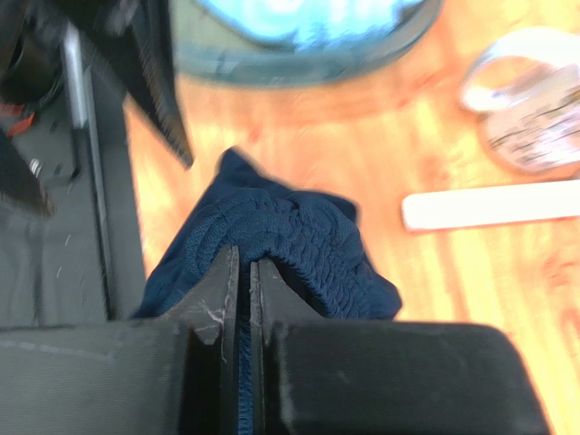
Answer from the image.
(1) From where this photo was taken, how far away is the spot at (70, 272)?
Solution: 32.6 cm
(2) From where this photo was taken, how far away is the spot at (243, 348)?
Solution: 10.3 cm
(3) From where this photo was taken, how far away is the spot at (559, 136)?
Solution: 30.1 cm
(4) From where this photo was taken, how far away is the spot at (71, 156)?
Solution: 33.5 cm
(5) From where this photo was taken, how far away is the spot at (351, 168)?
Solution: 36.2 cm
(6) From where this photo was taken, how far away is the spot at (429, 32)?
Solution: 38.6 cm
